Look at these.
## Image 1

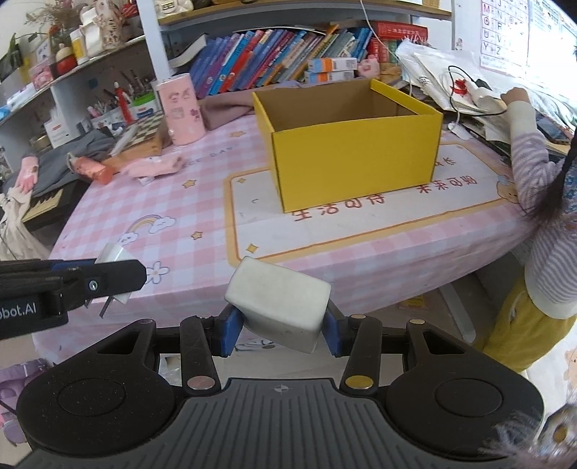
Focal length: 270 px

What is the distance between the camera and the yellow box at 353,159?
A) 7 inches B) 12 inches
B) 12 inches
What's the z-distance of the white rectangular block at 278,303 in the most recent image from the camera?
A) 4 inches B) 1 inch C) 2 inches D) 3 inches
A) 4 inches
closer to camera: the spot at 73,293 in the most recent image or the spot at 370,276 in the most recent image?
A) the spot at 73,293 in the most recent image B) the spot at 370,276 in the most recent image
A) the spot at 73,293 in the most recent image
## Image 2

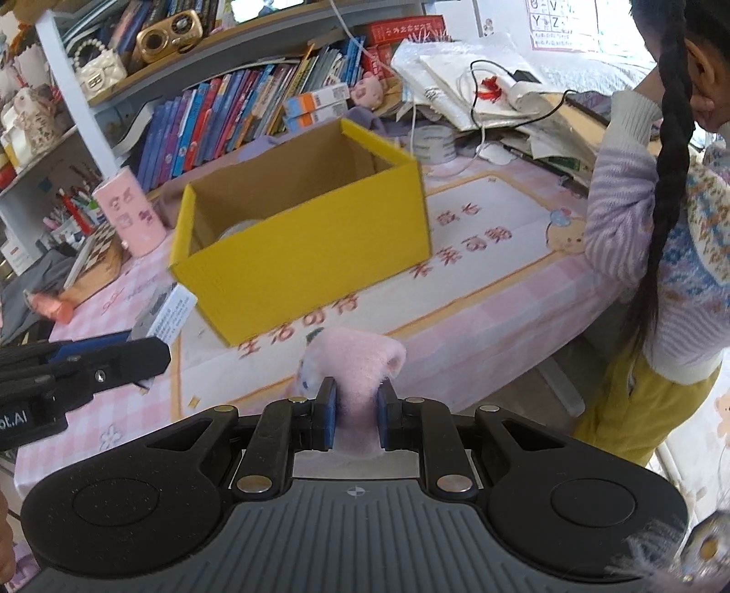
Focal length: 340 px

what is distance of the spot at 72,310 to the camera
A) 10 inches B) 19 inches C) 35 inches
B) 19 inches
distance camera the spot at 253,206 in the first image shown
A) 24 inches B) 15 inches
B) 15 inches
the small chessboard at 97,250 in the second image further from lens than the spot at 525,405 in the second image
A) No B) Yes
A) No
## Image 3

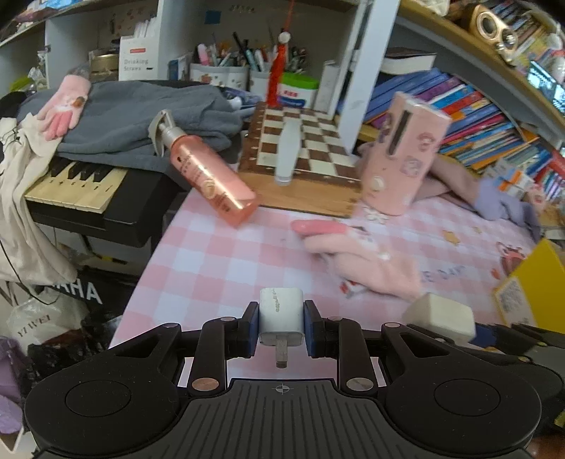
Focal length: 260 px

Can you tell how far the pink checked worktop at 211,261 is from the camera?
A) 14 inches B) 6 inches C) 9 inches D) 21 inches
C) 9 inches
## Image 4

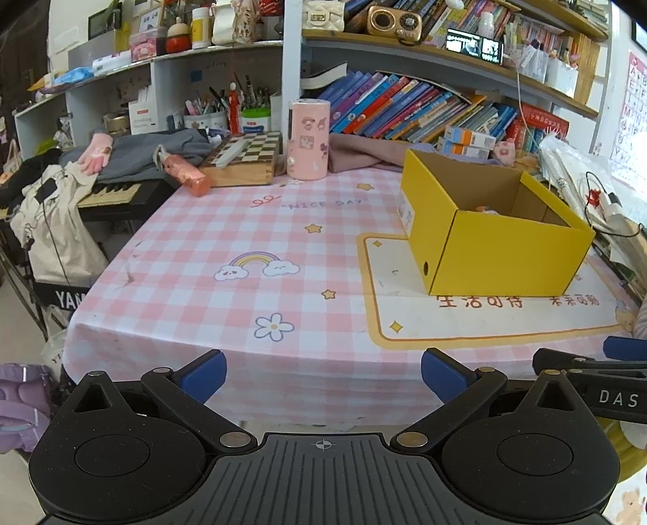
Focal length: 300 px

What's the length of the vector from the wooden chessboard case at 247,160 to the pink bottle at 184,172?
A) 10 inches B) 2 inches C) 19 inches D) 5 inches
D) 5 inches
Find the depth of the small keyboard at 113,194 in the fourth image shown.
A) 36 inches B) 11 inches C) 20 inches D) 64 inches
C) 20 inches
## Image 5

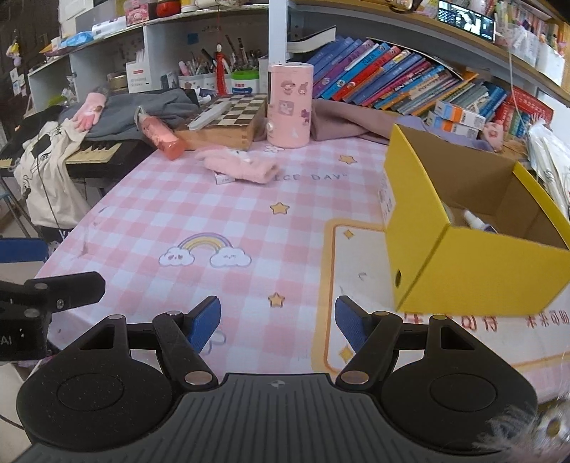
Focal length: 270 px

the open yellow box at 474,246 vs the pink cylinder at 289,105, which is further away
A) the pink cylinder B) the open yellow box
A) the pink cylinder
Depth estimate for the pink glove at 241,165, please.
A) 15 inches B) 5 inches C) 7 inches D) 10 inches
A) 15 inches
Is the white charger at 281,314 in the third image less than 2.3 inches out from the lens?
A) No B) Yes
A) No
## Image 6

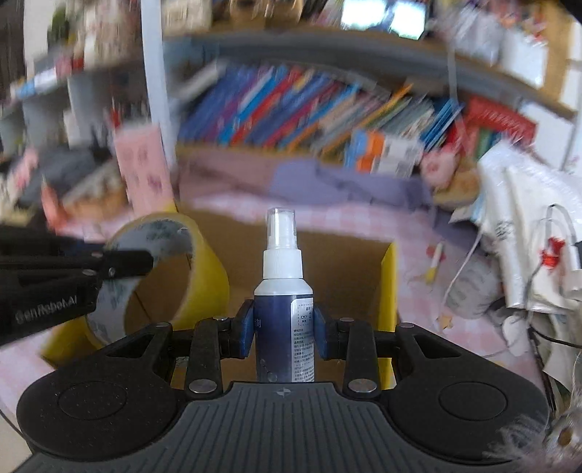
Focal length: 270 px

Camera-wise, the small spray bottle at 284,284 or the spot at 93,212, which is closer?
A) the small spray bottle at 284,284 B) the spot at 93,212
A) the small spray bottle at 284,284
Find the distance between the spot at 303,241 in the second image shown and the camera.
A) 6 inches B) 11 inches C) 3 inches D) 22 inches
B) 11 inches
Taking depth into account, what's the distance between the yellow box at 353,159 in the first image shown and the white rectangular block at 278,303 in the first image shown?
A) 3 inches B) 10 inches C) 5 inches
B) 10 inches
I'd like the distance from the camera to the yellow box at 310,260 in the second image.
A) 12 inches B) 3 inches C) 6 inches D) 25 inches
A) 12 inches
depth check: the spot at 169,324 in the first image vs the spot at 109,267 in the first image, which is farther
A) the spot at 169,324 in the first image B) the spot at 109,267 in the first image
A) the spot at 169,324 in the first image
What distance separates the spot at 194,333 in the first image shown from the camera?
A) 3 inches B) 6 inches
A) 3 inches
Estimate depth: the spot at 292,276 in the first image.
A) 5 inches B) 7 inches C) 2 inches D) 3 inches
A) 5 inches
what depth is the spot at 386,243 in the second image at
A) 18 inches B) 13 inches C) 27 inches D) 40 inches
B) 13 inches
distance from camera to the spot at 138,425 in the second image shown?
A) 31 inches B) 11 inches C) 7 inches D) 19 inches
B) 11 inches
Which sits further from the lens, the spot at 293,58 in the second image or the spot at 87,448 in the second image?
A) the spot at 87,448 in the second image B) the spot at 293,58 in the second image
B) the spot at 293,58 in the second image
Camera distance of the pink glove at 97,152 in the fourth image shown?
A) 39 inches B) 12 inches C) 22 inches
C) 22 inches
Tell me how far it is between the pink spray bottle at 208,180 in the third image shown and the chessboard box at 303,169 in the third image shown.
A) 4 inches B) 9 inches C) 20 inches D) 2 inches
A) 4 inches
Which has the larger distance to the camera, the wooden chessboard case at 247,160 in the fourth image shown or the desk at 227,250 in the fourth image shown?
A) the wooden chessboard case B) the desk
A) the wooden chessboard case
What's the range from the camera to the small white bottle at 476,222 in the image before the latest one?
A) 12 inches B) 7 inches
A) 12 inches
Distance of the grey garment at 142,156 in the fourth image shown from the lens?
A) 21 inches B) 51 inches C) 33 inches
A) 21 inches
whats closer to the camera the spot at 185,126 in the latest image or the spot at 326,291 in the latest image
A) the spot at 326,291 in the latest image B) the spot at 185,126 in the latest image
A) the spot at 326,291 in the latest image
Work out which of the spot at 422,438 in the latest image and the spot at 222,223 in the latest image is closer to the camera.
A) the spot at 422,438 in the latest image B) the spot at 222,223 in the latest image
A) the spot at 422,438 in the latest image
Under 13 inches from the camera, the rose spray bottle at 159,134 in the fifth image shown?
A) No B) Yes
A) No
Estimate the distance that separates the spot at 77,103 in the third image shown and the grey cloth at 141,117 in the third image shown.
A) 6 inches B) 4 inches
A) 6 inches
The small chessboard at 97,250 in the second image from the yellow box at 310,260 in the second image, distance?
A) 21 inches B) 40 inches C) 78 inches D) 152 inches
A) 21 inches
